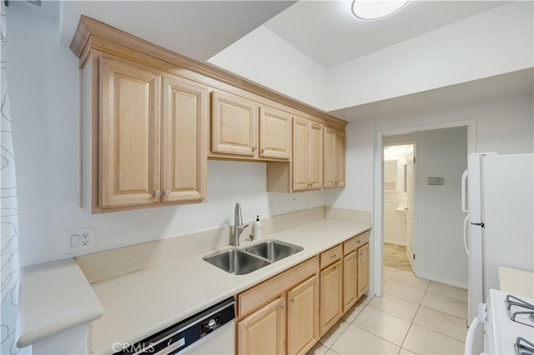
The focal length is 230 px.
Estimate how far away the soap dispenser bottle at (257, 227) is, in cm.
212.9
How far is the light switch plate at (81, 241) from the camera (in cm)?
126.3
